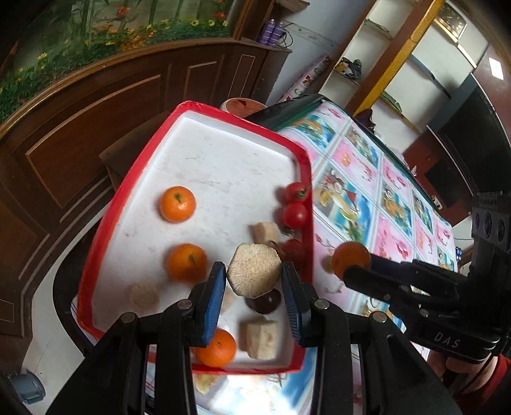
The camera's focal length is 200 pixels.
Viewed upside down, would the beige cut chunk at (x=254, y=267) look higher in the photo than the orange at (x=178, y=200)?
Answer:
Yes.
A robot ignoring depth compares the image sizes of the orange at (x=178, y=200) and the beige cut chunk. Would it underestimate or overestimate the true size of the orange at (x=178, y=200) relative to the beige cut chunk?
Answer:
Underestimate.
If the orange at (x=178, y=200) and the beige cut chunk were towed in a line straight toward the camera, would the orange at (x=178, y=200) be in front?
Answer:
No.
Say the orange at (x=178, y=200) is blown leftward. Does it drift toward the edge or the middle of the image?
Answer:
The edge.
